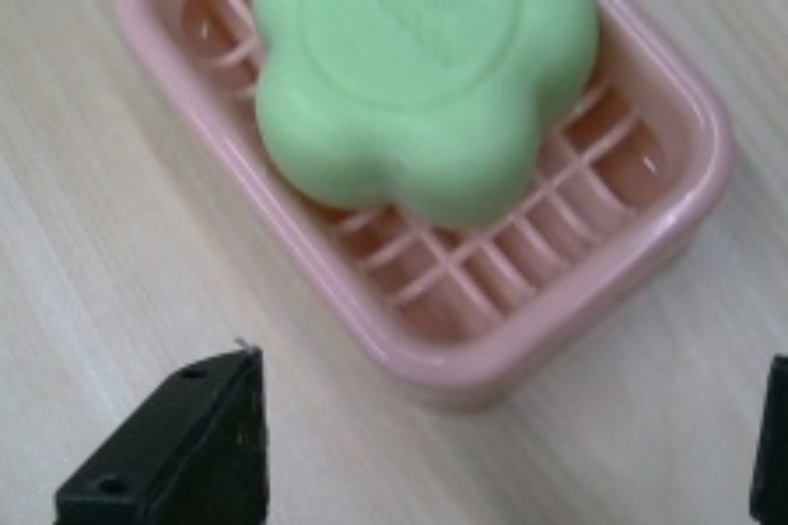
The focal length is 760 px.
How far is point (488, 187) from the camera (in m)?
0.13
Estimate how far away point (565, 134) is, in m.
0.17
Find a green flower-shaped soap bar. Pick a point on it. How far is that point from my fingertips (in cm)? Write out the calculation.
Where the fingertips would meet: pixel (496, 386), depth ~ 11.2 cm
Green flower-shaped soap bar: pixel (425, 19), depth ~ 13.1 cm
Ahead = object depth - fingertip depth = 13.1 - 11.2 = 1.9 cm
Right of the fingertips ~ -1.1 cm
Down from the fingertips ~ -6.2 cm
Total distance = sqrt(ahead**2 + right**2 + down**2) = sqrt(1.9**2 + (-1.1)**2 + (-6.2)**2) = 6.6 cm
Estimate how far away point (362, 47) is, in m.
0.13
